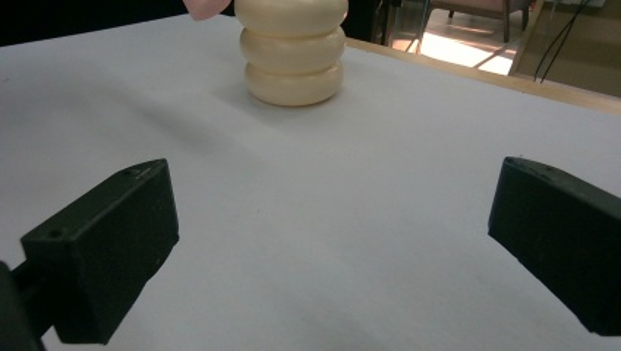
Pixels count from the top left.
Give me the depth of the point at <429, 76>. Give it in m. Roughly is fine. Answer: Looks like 0.38 meters.
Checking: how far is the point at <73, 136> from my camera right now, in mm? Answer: That's 272 millimeters.
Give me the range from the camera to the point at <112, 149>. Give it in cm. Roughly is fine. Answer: Around 26 centimeters.
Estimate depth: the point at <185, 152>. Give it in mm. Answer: 254 millimeters or so.
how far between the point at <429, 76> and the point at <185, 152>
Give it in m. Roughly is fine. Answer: My estimate is 0.29 meters.
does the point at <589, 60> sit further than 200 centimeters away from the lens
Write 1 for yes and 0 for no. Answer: 0
